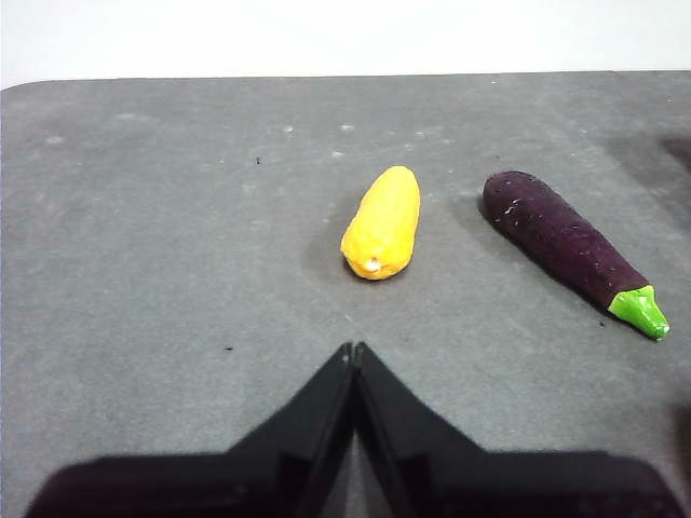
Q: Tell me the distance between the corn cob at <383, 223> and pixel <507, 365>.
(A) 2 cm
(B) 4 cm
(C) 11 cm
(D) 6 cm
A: C
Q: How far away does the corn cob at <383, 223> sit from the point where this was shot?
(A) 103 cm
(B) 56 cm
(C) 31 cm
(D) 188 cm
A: C
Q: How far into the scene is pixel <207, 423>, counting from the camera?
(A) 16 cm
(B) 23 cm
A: B
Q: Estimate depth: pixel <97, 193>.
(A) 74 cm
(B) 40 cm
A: B
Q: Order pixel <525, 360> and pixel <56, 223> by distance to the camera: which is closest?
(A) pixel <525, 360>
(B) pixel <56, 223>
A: A
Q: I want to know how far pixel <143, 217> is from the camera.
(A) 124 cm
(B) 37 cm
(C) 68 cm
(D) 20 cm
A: B
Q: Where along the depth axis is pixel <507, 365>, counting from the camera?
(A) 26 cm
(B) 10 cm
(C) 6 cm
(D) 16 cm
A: A
